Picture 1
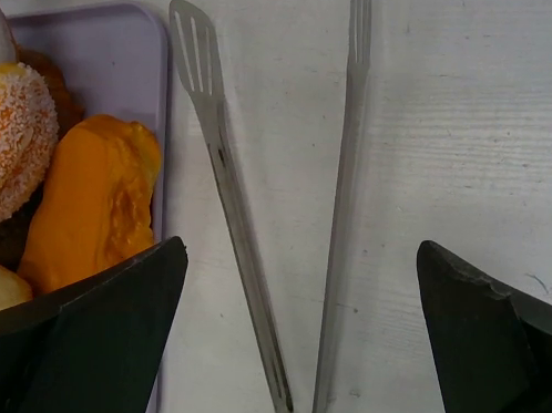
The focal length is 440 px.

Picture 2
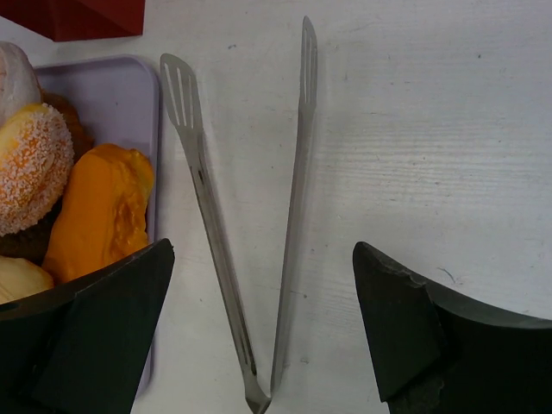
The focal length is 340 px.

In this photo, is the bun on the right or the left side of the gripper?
left

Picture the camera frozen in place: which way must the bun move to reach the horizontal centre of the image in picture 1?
right

